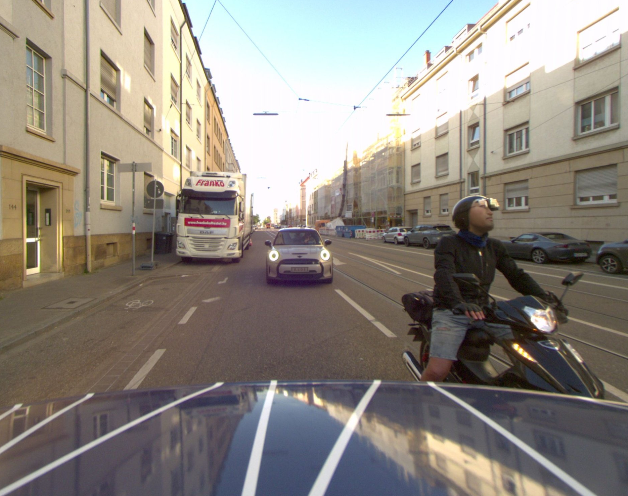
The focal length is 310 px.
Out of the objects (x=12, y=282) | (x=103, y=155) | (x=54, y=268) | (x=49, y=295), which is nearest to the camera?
(x=12, y=282)

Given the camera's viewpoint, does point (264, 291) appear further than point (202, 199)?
No

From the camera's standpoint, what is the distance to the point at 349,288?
7956mm

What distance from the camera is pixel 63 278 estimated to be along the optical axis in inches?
289

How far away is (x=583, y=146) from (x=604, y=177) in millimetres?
1709

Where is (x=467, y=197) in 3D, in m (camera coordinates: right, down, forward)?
(10.73, -3.66, 23.39)

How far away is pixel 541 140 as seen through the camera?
57.3ft

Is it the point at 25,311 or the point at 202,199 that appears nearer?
the point at 25,311

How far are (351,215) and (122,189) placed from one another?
35.9 metres

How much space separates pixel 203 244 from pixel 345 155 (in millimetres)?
37558

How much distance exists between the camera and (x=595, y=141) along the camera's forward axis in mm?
15020

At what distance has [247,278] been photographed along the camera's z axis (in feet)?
31.0

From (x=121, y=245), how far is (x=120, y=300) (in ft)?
17.2

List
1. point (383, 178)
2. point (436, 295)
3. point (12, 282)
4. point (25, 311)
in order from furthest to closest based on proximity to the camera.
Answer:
point (383, 178)
point (12, 282)
point (25, 311)
point (436, 295)

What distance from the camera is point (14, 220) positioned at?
568 cm

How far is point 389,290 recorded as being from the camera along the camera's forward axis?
7829 millimetres

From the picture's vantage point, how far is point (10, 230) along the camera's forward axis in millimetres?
5586

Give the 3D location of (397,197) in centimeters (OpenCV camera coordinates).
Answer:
(869, -547, 3420)

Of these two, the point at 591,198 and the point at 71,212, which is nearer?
the point at 71,212

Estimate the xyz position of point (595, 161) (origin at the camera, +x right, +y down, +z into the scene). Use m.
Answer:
(12.22, -3.89, 15.03)

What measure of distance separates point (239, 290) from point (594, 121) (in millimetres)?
17627

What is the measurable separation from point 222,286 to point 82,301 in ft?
10.7

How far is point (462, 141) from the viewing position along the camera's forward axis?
23424mm
